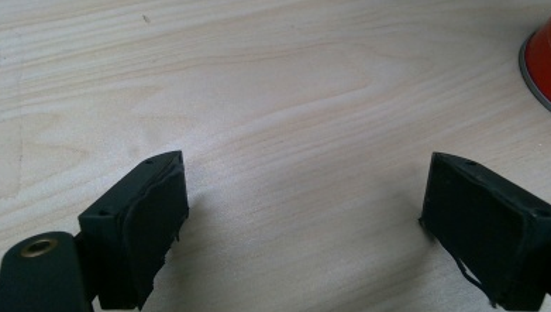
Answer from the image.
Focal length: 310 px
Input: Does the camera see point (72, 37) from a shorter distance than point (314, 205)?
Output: No.
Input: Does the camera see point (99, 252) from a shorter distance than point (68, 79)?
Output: Yes.
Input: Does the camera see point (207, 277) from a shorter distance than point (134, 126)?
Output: Yes.
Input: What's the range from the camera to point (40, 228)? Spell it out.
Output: Four inches.
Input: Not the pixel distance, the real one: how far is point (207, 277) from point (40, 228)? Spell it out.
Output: Two inches.
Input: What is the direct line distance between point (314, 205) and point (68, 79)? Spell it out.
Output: Five inches.
